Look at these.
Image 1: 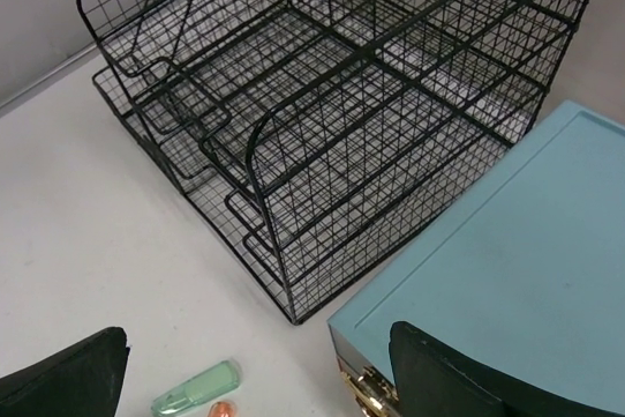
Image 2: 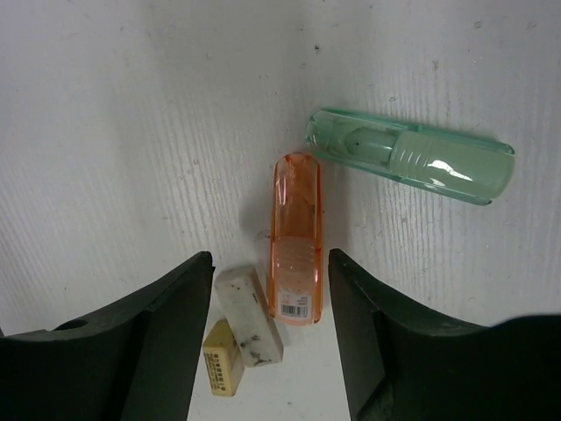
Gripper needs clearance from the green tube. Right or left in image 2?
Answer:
left
